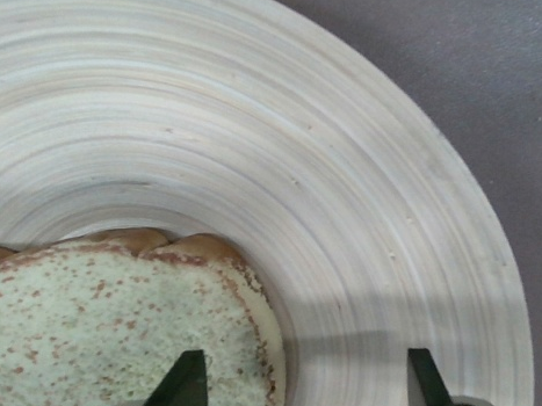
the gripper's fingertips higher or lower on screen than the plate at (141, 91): lower
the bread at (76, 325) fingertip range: 8.6 cm
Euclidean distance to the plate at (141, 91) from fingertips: 11.2 cm
